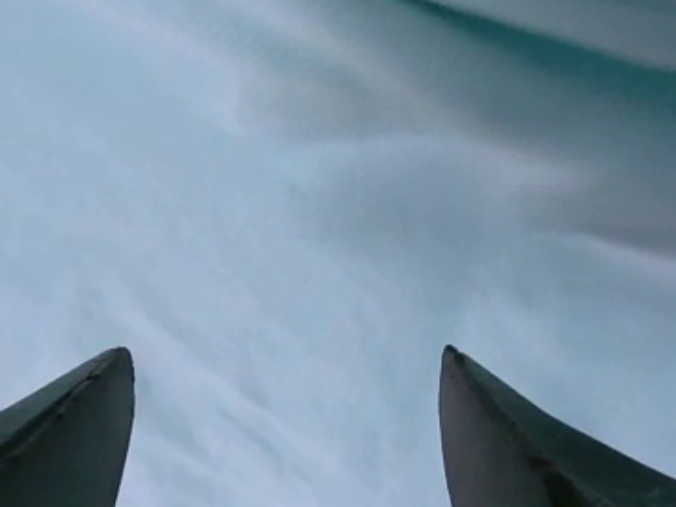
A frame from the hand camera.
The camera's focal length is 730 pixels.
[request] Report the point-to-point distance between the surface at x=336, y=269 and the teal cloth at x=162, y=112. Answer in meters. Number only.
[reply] 0.06
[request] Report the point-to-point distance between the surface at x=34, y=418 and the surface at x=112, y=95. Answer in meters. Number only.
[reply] 0.10
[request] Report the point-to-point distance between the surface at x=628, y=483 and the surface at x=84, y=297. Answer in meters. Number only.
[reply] 0.19
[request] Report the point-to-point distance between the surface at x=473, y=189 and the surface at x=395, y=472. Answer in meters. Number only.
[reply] 0.11
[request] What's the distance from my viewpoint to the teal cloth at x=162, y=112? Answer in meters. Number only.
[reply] 0.18
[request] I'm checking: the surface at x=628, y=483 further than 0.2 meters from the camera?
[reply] no
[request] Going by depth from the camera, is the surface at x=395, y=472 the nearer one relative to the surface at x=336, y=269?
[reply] no
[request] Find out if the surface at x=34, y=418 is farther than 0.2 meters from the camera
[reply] no
